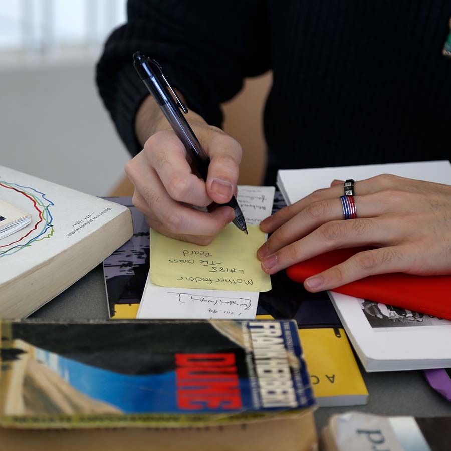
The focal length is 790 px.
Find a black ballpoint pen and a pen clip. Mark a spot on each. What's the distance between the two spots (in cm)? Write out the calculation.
Black ballpoint pen: pixel (178, 121), depth ~ 51.9 cm
Pen clip: pixel (174, 93), depth ~ 51.7 cm
Difference in the image plane ~ 1.8 cm
Depth difference = 51.9 - 51.7 = 0.2 cm
Total distance = sqrt(difference in the image plane**2 + depth difference**2) = sqrt(1.8**2 + 0.2**2) = 1.8 cm
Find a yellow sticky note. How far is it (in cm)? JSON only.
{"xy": [209, 262], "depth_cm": 51.8}
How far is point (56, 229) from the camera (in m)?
0.502
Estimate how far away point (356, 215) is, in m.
0.522
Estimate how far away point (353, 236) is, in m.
0.502
